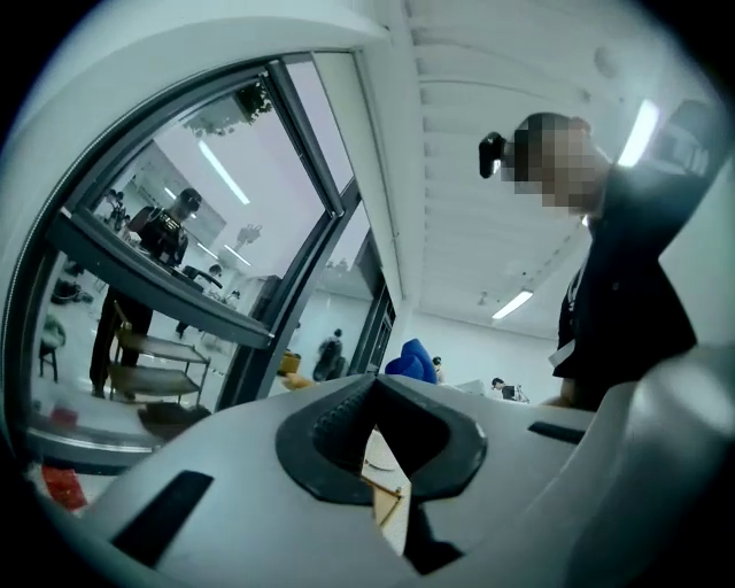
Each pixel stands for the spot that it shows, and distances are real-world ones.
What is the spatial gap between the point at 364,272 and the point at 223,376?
1.68 metres

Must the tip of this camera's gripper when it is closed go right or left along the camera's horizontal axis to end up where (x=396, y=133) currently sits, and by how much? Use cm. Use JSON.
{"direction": "right", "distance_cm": 17.8}

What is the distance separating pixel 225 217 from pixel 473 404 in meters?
0.77

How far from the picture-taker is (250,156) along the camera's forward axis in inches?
18.82

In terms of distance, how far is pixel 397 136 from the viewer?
1.04m

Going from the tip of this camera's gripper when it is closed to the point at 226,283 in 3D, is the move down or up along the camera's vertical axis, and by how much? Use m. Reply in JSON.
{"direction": "up", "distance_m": 0.087}

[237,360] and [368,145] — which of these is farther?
[368,145]

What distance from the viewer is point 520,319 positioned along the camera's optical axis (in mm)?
3111

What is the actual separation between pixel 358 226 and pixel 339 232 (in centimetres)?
57.8

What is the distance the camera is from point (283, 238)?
75.9 centimetres

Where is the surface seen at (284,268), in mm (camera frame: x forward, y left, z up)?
(813, 439, 119)

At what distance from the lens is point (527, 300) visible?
2.54 meters

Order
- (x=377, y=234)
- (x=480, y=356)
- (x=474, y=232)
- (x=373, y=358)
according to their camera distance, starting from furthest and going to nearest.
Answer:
1. (x=480, y=356)
2. (x=373, y=358)
3. (x=474, y=232)
4. (x=377, y=234)

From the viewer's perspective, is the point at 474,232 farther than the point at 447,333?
No

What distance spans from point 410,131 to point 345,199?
0.77 metres

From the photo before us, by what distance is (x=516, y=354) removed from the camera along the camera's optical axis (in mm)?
3279

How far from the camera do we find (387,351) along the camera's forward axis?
3.12m

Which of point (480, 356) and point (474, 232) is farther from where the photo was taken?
point (480, 356)

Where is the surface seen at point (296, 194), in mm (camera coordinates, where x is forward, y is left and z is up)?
(751, 368, 479)

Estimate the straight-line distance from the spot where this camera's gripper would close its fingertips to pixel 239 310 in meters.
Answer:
0.75

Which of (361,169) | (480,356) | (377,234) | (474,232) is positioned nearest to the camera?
(361,169)

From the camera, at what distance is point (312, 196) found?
85.4 cm

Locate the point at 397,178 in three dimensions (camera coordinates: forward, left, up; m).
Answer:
(1.369, -0.230, 1.003)

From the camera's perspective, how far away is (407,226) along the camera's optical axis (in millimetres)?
1886

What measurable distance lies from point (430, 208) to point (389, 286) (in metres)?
1.11

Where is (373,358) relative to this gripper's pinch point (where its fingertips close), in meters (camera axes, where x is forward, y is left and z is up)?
(2.530, -0.023, -1.006)

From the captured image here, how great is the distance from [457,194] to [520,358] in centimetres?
401.4
